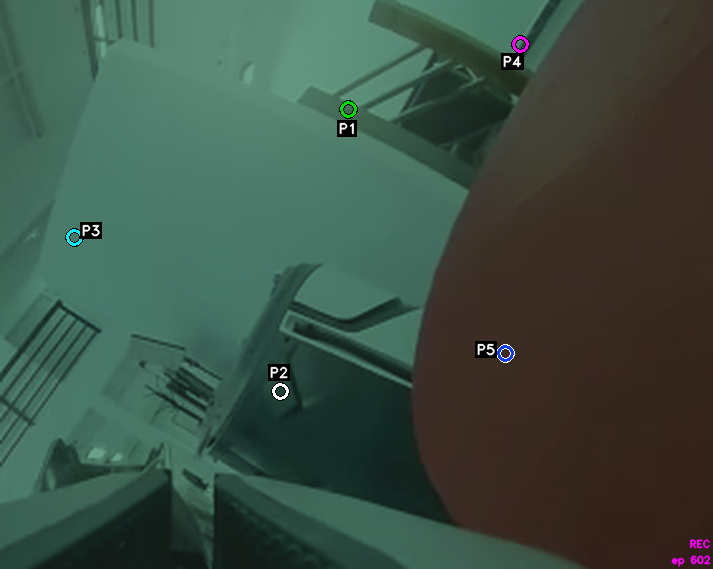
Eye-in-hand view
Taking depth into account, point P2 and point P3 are 2.5 metres apart.
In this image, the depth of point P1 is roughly 1.4 metres.
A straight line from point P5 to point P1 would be 1.1 metres long.
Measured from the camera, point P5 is 0.6 metres away.
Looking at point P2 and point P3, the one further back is point P3.
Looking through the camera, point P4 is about 3.2 metres away.
